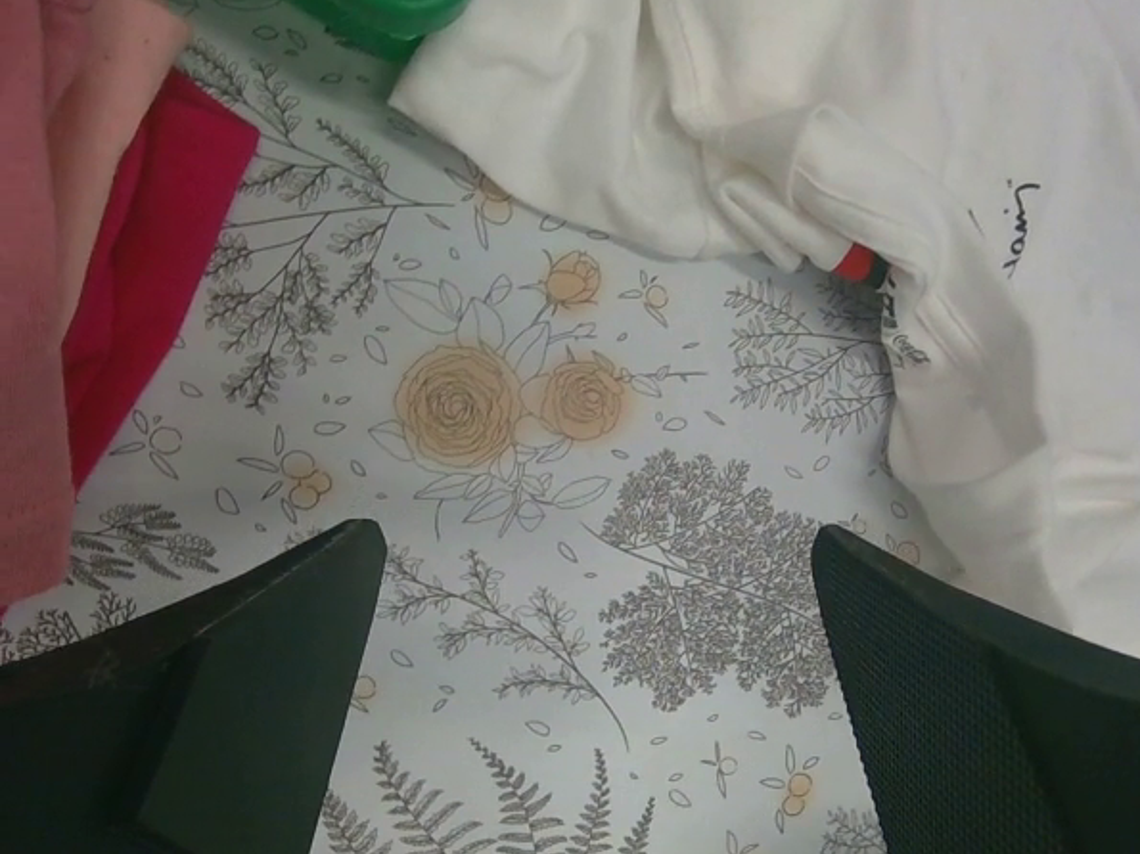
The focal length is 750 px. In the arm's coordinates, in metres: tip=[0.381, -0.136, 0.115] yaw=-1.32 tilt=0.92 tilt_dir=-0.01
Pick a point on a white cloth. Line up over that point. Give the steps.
White cloth: at (1010, 138)
Where the gripper would land: (499, 507)
Gap right in the picture: about 0.190 m
Gap up in the picture: about 0.137 m
Picture right, in the arm's axes = (cos(yaw), sin(yaw)) = (cos(-1.32), sin(-1.32)) = (0.248, -0.969)
Picture up, in the arm's axes = (-sin(yaw), cos(yaw)) = (0.969, 0.248)
Move = gap right * picture right + gap up * picture up = 0.190 * (0.248, -0.969) + 0.137 * (0.969, 0.248) = (0.180, -0.150) m
Target = tip + move = (0.381, -0.136) + (0.180, -0.150) = (0.561, -0.286) m
Distance to move = sqrt(0.180^2 + (-0.150)^2) = 0.234 m
Already lined up (within 0.02 m)? 0.234 >= 0.02, so no
